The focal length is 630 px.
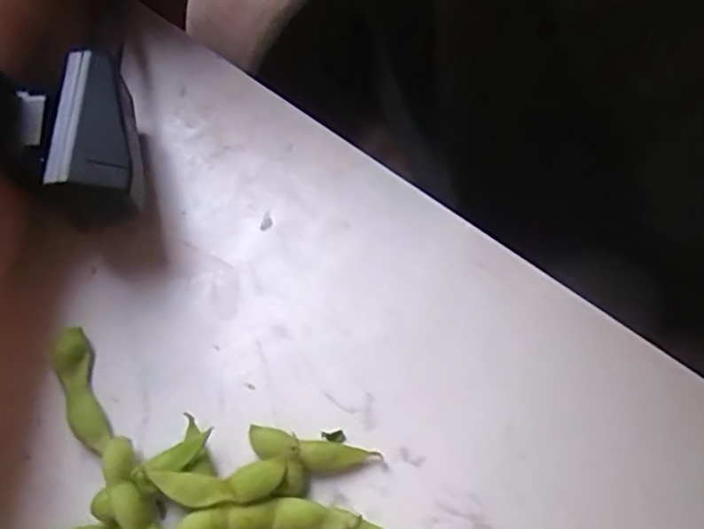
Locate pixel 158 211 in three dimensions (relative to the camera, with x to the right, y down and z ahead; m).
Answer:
(-0.085, -0.023, 0.274)

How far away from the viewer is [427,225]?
264 mm

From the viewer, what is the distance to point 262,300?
25.5 centimetres

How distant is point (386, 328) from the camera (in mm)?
247

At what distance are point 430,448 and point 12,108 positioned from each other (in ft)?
0.650

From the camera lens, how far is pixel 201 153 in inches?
11.23

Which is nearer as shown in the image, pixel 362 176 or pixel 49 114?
pixel 49 114

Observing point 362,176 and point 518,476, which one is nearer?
point 518,476

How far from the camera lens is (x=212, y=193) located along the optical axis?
0.277 m

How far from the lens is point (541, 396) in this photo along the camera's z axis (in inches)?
9.10

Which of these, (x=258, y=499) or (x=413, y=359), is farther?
(x=413, y=359)

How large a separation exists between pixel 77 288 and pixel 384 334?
0.420ft

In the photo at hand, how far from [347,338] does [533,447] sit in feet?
0.260

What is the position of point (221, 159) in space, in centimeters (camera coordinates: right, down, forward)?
(-5.9, -4.8, 28.3)

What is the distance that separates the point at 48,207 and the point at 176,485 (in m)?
0.120

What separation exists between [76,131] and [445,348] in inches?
6.42

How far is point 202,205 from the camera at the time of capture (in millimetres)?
274

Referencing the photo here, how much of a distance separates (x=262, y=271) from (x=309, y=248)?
0.86 inches

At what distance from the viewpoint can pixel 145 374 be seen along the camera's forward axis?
244 mm

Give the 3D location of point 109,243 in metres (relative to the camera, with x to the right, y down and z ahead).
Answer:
(-0.103, -0.009, 0.267)

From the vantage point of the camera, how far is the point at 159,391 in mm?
240

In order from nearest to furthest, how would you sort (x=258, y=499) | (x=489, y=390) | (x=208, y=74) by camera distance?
1. (x=258, y=499)
2. (x=489, y=390)
3. (x=208, y=74)

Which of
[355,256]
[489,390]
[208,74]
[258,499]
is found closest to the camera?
[258,499]
